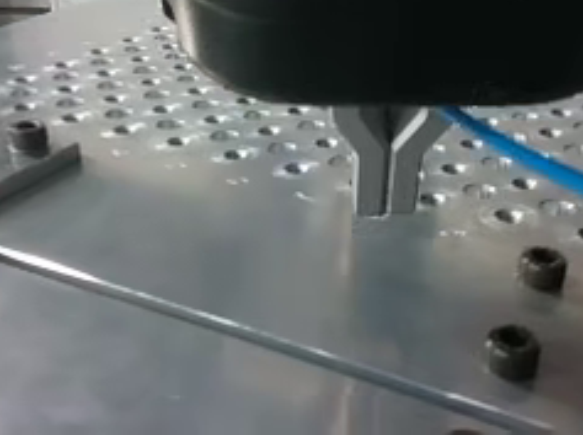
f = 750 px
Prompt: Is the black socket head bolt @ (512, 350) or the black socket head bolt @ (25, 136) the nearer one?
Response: the black socket head bolt @ (512, 350)

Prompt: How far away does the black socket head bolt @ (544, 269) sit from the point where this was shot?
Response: approx. 157 mm

